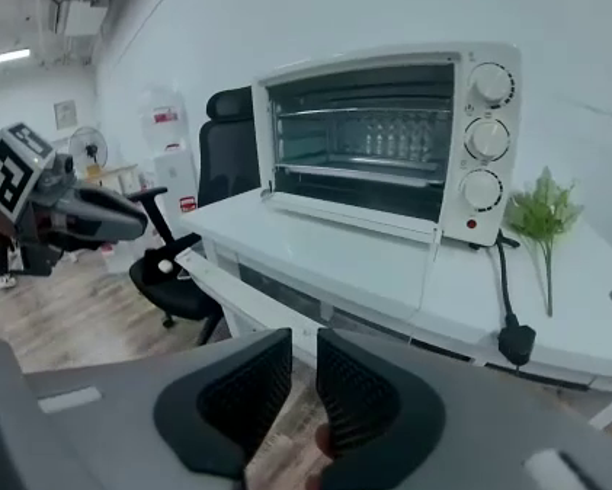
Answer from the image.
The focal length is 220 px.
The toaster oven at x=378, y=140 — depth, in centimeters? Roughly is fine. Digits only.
49
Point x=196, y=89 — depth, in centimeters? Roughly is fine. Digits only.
112
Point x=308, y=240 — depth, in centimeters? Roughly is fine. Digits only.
33
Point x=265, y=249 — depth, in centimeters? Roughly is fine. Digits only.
32
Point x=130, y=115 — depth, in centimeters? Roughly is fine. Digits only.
189
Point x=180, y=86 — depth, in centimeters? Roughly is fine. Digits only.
120
